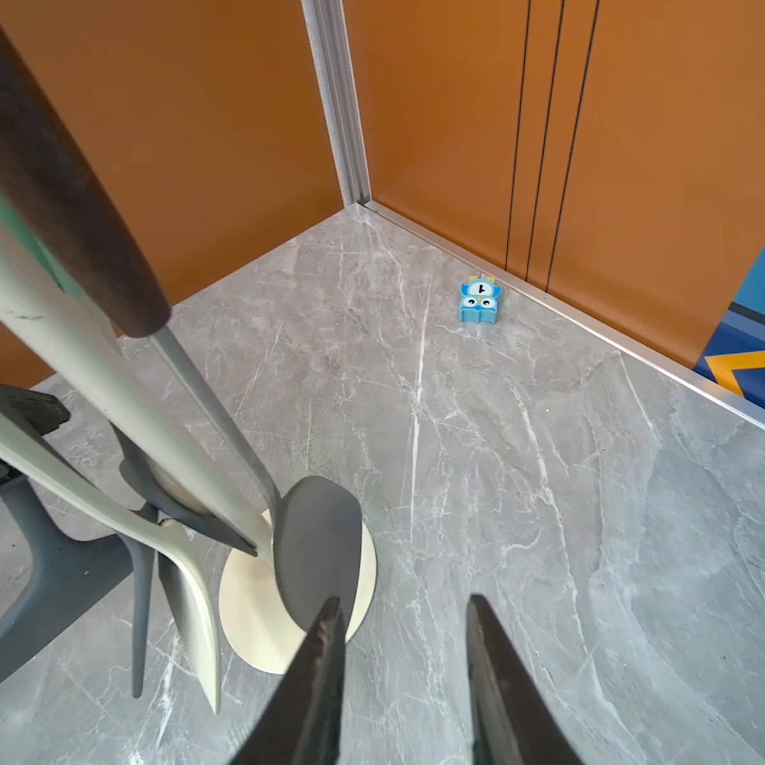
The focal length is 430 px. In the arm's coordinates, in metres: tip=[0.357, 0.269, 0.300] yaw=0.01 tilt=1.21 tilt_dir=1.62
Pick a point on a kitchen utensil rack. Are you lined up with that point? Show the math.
Kitchen utensil rack: at (248, 616)
Spot straight below the gripper: (443, 741)
Error right in the image: about -0.161 m
Error up in the image: about 0.077 m
Image right, in the arm's axes = (cos(yaw), sin(yaw)) = (cos(0.01), sin(0.01)) = (1.000, 0.010)
Image up, in the arm's axes = (-sin(yaw), cos(yaw)) = (-0.010, 1.000)
Move = error right * image right + error up * image up = -0.161 * (1.000, 0.010) + 0.077 * (-0.010, 1.000) = (-0.162, 0.075) m
Goal = tip + move = (0.357, 0.269) + (-0.162, 0.075) = (0.195, 0.344) m
Distance to move = sqrt((-0.162)^2 + 0.075^2) = 0.179 m
Lined up (within 0.02 m)? 0.179 >= 0.02, so no
